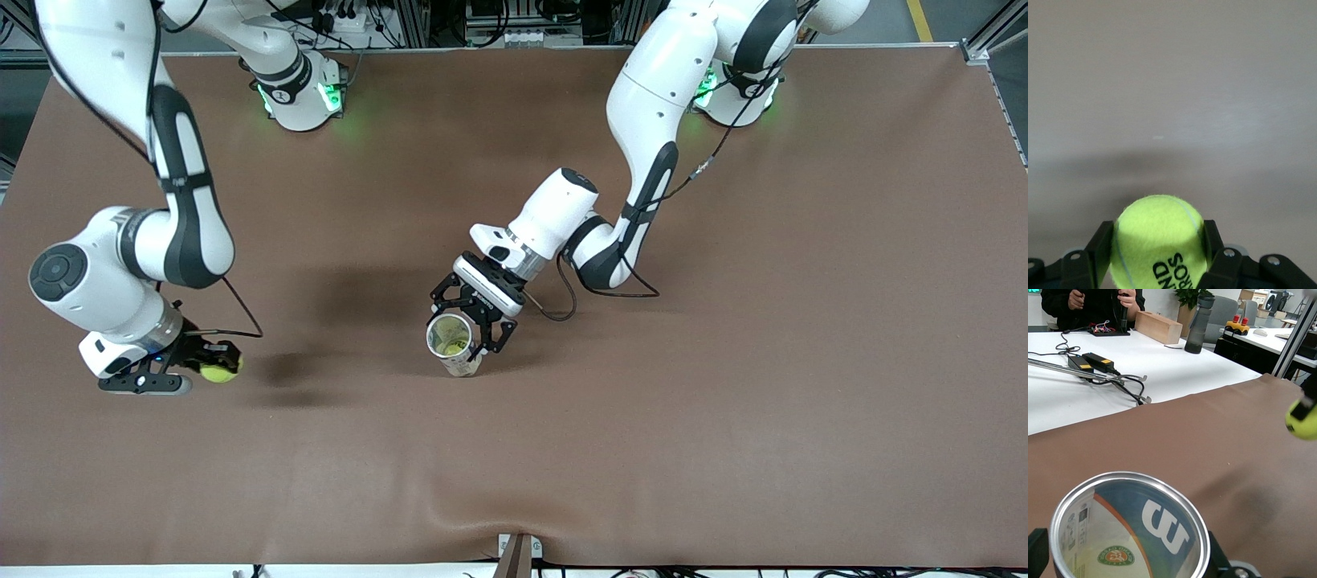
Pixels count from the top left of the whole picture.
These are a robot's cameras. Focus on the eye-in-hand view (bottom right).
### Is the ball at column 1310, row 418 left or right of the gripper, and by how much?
0.252 m right

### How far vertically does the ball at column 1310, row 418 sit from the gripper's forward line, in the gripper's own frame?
0.088 m up

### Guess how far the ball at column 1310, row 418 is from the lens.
0.357 m

